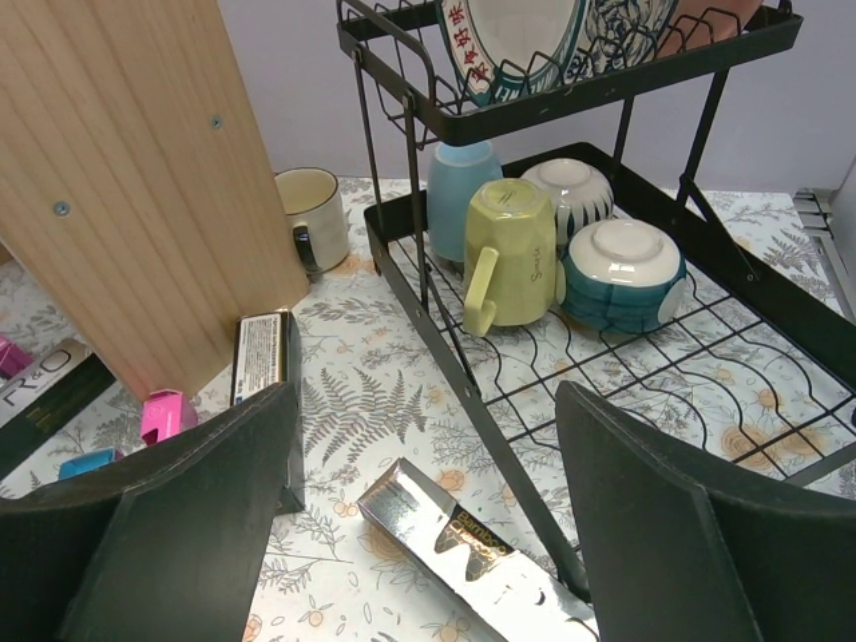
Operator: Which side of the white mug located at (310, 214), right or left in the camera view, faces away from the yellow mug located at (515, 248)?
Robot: Left.
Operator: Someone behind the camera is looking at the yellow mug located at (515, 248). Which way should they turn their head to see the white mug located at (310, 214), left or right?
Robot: Left.
